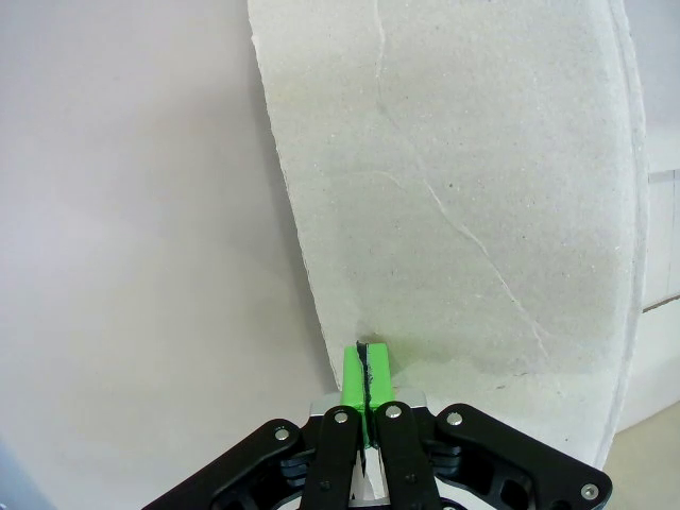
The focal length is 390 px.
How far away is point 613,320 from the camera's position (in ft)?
0.41

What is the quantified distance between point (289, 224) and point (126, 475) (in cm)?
25.8

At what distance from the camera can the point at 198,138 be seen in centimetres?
17.1

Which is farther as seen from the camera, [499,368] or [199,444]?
[199,444]

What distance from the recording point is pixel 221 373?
213 mm

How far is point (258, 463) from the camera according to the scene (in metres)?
0.08

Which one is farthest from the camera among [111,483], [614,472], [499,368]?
[111,483]

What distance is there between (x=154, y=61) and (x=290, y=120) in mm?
91

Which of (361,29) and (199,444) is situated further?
(199,444)

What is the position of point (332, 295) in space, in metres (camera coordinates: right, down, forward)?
(-0.002, 0.014, 0.150)

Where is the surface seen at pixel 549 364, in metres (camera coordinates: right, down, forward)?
(0.087, 0.043, 0.138)

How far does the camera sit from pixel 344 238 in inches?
5.56

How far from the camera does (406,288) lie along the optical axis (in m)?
0.14

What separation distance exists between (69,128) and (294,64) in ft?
0.45

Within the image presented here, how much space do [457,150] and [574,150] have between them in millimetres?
43

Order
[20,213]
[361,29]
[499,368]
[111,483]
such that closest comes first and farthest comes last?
1. [361,29]
2. [499,368]
3. [20,213]
4. [111,483]

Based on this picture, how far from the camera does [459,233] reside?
13.1 cm

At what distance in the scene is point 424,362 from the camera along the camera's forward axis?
0.495 feet

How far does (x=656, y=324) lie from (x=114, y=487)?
46.0 centimetres

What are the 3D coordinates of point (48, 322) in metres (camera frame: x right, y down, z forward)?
(-0.195, 0.042, 0.204)

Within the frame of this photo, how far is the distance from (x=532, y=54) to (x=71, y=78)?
0.22m

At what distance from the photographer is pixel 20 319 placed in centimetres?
20.4

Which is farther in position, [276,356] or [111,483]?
[111,483]
